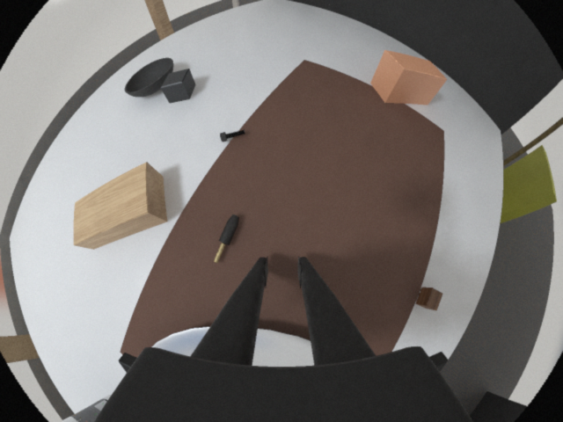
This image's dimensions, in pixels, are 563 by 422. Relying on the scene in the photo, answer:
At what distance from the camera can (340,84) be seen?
223mm

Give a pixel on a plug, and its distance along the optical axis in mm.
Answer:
(227,235), 156 mm

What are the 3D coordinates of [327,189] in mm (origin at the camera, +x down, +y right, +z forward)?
(-20, 43, 179)

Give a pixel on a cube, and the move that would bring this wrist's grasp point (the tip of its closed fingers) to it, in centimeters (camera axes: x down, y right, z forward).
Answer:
(179, 86), offset (-19.9, -13.0, 3.7)

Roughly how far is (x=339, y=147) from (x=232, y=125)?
11.9 centimetres

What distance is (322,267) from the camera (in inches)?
6.26

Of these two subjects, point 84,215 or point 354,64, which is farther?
point 354,64

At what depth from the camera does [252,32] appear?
0.896 feet

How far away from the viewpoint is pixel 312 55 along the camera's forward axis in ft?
0.805

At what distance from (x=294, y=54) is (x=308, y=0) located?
398 millimetres

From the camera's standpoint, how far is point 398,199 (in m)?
0.178

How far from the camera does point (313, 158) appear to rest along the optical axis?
18.8cm

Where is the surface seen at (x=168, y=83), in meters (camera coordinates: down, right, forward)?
(-0.161, -0.143, 0.182)

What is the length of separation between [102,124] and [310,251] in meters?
0.381

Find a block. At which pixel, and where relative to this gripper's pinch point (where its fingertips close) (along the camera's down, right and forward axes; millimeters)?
(429,298), offset (39, 137, -18)

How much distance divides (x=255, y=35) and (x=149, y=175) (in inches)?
13.26

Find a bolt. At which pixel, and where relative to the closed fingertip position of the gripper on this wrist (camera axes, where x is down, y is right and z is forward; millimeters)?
(230,135), offset (-121, -54, 38)

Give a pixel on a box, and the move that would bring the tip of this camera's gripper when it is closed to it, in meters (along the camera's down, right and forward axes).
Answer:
(406, 79), offset (-0.209, 0.158, 0.022)

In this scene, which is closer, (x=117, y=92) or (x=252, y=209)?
(x=252, y=209)

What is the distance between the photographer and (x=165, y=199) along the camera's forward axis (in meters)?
0.174

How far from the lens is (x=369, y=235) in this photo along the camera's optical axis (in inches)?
6.58

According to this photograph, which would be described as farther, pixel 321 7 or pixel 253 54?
pixel 321 7

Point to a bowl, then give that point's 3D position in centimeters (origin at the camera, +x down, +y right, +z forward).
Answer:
(149,76), at (-23.0, -22.6, 22.5)
